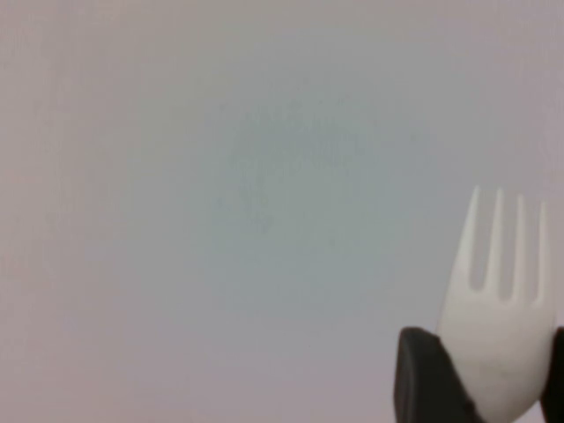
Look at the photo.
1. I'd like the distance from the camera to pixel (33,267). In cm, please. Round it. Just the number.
45
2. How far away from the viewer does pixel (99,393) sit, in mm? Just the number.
427
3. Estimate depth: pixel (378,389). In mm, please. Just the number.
331
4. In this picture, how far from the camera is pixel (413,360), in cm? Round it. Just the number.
10
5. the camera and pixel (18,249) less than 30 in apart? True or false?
True
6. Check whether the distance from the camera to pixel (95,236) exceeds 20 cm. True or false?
True
